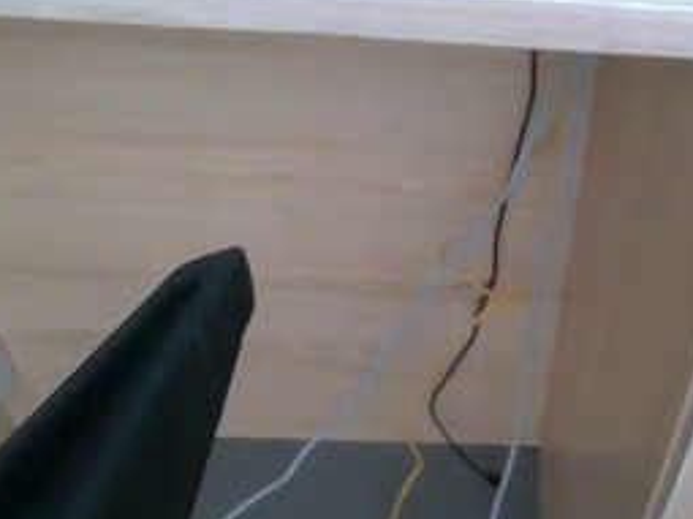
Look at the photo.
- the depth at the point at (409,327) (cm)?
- about 111.8 centimeters
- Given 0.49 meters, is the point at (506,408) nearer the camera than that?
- no
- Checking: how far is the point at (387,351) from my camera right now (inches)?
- about 45.6 inches
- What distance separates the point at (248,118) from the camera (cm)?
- about 94.3 centimeters
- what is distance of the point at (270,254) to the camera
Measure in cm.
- about 106.9 centimeters
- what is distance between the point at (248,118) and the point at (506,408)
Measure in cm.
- about 52.8 centimeters
